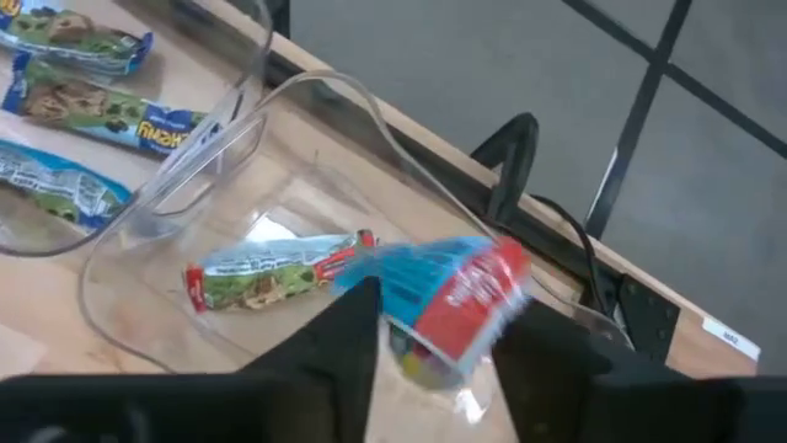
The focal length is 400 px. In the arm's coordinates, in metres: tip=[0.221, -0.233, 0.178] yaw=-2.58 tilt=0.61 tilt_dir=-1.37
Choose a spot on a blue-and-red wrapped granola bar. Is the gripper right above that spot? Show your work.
Blue-and-red wrapped granola bar: at (459, 293)
Going straight down, the gripper lands at: (434, 291)
Error right in the image ≈ -0.001 m
Error up in the image ≈ -0.002 m
Image right, in the arm's axes = (cos(yaw), sin(yaw)) = (cos(-2.58), sin(-2.58)) = (-0.846, -0.533)
Image up, in the arm's axes = (-sin(yaw), cos(yaw)) = (0.533, -0.846)
Move = error right · image right + error up · image up = -0.001 · (-0.846, -0.533) + (-0.002) · (0.533, -0.846) = (0.000, 0.002) m
Target = tip + move = (0.221, -0.233) + (0.000, 0.002) = (0.221, -0.231) m
Distance to move = √(0.000² + 0.002²) = 0.002 m
Lined up (within 0.02 m)? 0.002 < 0.02, so yes
